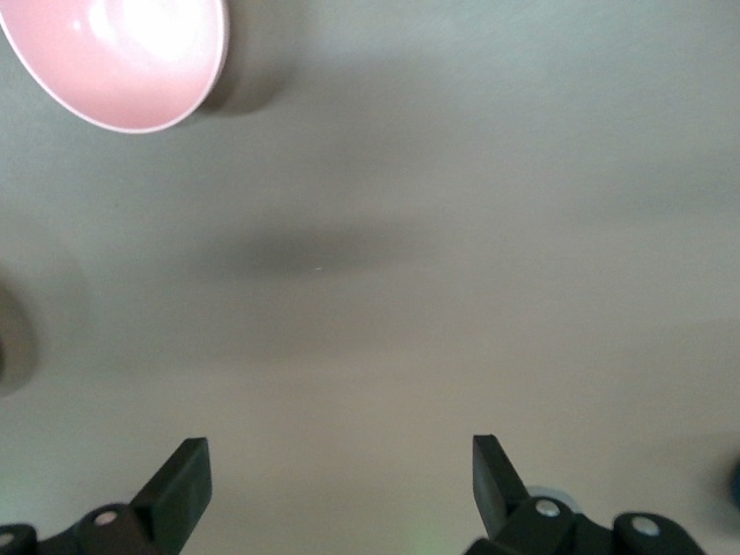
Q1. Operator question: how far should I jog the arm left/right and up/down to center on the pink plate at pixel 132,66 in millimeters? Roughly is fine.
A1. left 154 millimeters and up 189 millimeters

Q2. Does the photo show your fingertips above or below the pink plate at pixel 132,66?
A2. below

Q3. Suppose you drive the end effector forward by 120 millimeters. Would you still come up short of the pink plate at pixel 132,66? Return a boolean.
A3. true

